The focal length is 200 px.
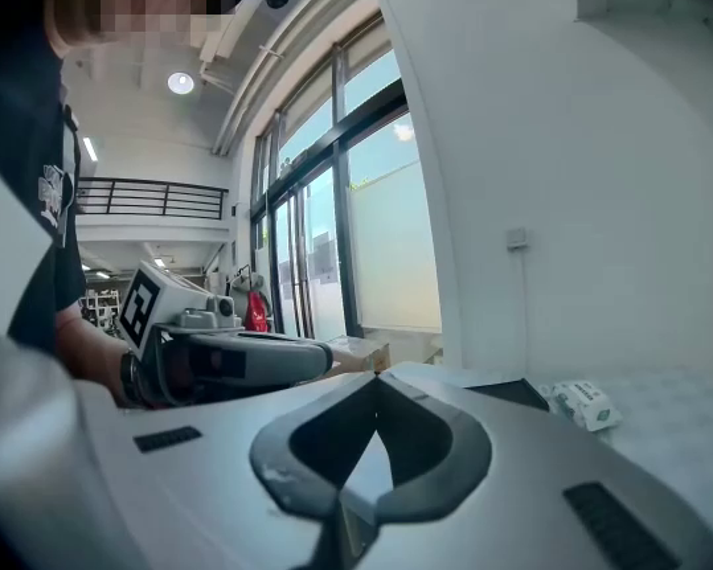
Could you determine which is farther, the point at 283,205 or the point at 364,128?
the point at 283,205

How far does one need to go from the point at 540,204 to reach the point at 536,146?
260 mm

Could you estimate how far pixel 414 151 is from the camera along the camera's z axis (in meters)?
1.248

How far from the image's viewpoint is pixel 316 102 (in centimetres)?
214.0

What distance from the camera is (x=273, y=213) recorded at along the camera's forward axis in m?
2.811

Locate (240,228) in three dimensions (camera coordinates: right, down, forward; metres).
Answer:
(-2.158, -1.024, 3.386)

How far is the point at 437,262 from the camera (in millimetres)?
878

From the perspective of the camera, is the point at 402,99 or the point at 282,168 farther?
the point at 282,168

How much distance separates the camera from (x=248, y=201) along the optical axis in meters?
3.450

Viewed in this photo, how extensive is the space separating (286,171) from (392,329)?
2.307 m

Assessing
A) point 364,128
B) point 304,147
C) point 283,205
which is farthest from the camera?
point 283,205

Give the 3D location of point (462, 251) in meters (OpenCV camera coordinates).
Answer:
(0.473, -0.149, 0.810)

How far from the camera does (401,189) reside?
53.66 inches

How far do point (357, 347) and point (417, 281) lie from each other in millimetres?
617

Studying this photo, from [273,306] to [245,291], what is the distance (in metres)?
0.462

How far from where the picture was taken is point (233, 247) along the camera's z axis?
356.5 centimetres

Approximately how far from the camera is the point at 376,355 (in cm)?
121.0

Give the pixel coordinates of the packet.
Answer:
[582, 405]
